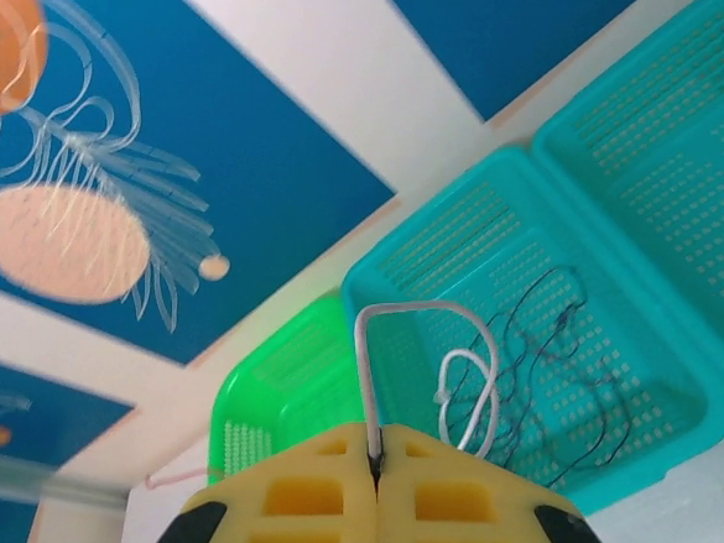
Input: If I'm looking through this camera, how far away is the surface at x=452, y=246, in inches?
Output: approx. 23.1 inches
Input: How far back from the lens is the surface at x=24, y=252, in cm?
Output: approx. 54.3 centimeters
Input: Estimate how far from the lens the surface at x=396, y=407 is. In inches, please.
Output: approx. 19.1 inches
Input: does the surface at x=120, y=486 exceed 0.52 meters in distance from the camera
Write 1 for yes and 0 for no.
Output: 1
